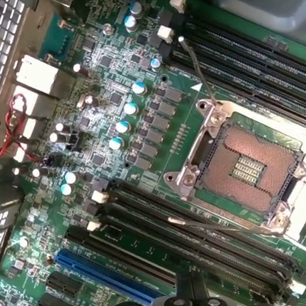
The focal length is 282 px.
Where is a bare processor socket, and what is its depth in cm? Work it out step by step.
Pixel: (245, 166)
Opposite edges: (228, 220), (273, 122)
Apparent span = √((273 − 228)² + (220 − 122)²) = 108 px
Physical span ≈ 7.6 cm
Distance from the camera = focal length × physical span ÷ apparent span = 282 × 7.6 ÷ 108 = 19.8 cm
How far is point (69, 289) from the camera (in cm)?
20.9
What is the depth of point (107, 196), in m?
0.194
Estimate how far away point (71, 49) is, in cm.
20.0
